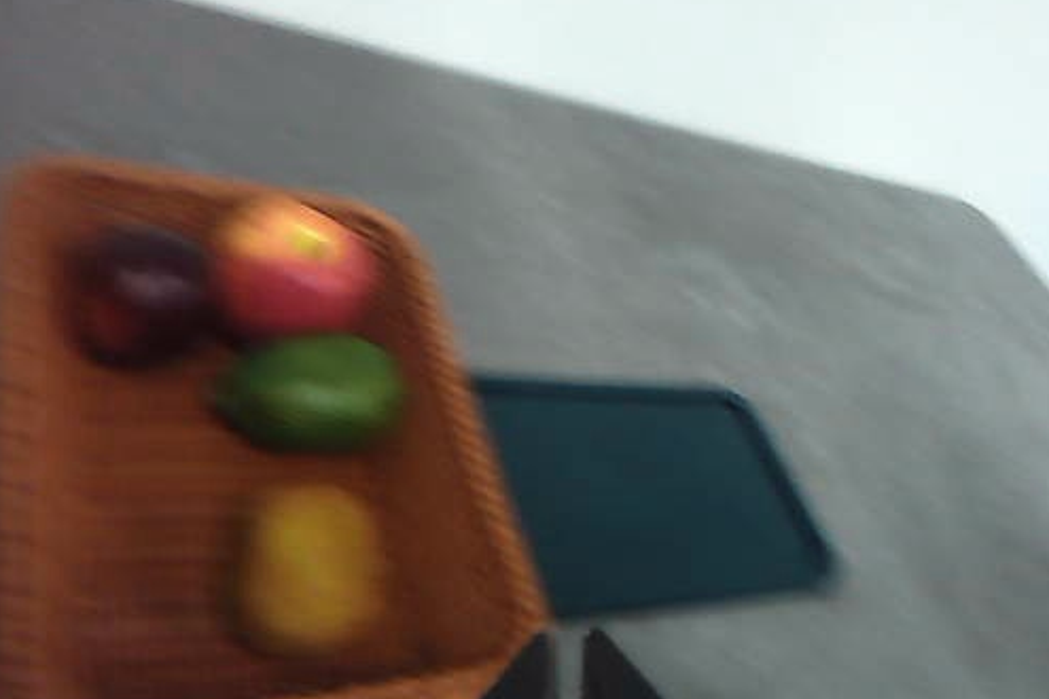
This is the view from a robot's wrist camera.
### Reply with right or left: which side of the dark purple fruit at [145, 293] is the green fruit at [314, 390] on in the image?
right

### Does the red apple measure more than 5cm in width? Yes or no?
Yes.

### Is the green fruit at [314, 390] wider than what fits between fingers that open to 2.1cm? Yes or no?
Yes.

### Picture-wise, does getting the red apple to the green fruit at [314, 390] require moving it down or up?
down

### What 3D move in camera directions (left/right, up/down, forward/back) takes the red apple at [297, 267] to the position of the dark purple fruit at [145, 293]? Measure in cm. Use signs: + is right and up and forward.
[-5.6, -1.6, -3.2]

